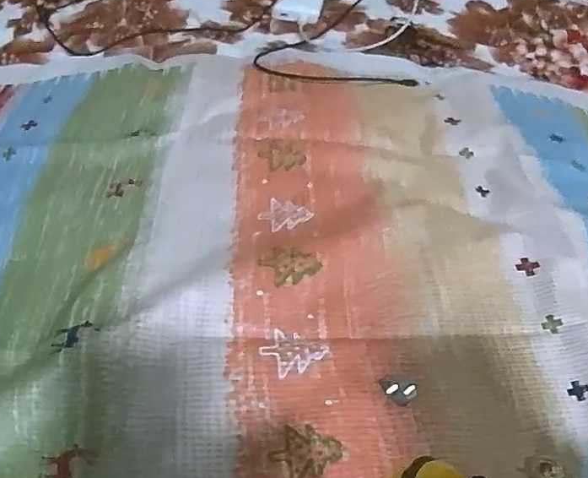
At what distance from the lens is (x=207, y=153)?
1.525 ft

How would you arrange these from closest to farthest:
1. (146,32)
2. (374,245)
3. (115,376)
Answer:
(115,376), (374,245), (146,32)

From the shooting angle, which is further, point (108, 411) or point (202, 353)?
point (202, 353)

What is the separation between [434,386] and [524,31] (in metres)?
0.708

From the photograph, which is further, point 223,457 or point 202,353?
point 202,353

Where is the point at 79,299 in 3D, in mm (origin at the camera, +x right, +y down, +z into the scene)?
(-150, 32, 337)

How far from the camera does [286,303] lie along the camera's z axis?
0.344m

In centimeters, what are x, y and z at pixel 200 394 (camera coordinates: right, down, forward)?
(-5.7, 8.7, 29.3)

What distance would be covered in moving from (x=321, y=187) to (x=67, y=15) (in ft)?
1.783

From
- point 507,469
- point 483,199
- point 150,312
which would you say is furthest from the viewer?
point 483,199

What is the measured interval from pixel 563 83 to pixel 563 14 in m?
0.233

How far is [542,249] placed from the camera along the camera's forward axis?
1.328 ft

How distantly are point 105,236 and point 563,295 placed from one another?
14.22 inches

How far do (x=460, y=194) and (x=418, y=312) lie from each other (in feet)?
0.521

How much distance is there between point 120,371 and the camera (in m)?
0.298

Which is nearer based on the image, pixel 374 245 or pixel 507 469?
pixel 507 469

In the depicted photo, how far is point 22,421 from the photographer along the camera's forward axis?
0.268 metres

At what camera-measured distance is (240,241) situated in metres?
0.388

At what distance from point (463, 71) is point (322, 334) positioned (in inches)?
19.31

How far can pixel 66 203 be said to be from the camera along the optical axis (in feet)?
1.351

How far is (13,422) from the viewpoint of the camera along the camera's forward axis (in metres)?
0.267

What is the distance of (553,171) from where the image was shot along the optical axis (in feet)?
1.670

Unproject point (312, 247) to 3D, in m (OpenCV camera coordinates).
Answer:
(0.014, 0.007, 0.381)
